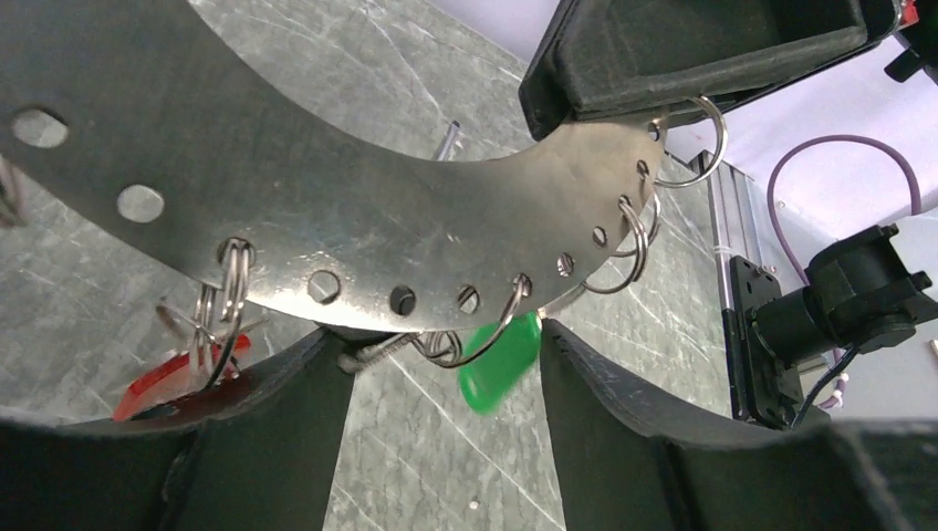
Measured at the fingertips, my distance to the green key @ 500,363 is twenty-four millimetres.
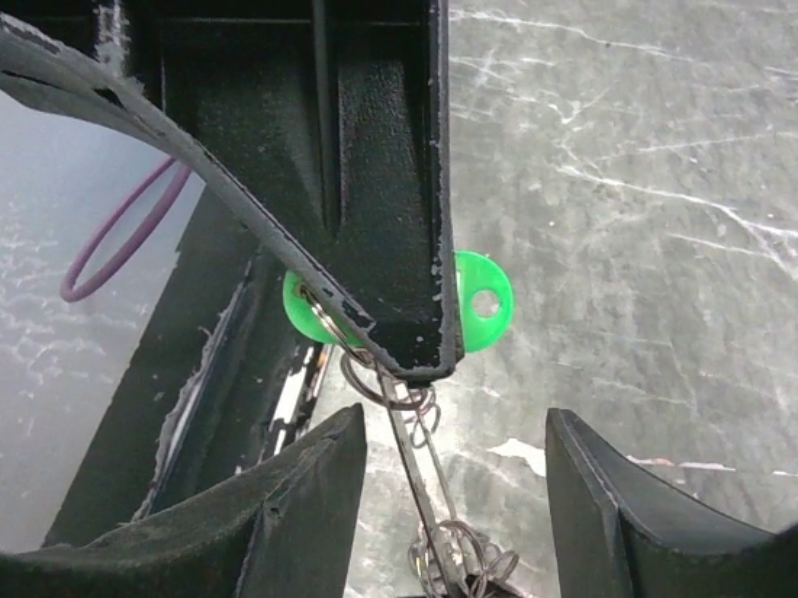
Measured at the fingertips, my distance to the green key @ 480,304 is thirty millimetres.
